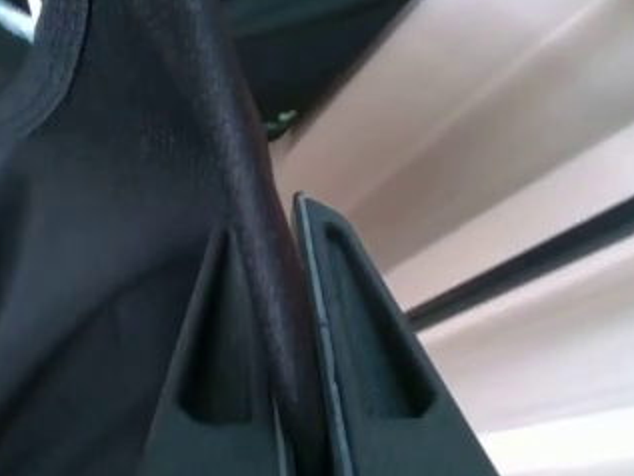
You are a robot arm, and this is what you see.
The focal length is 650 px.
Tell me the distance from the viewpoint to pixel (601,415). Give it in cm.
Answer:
68.4 cm.
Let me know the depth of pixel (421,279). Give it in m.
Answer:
0.760 m.
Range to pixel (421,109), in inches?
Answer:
27.7 in.
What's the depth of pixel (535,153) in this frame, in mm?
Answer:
631 mm.
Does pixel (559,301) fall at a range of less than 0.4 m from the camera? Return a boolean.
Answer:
False
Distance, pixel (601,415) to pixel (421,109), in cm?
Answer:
36.1 cm.
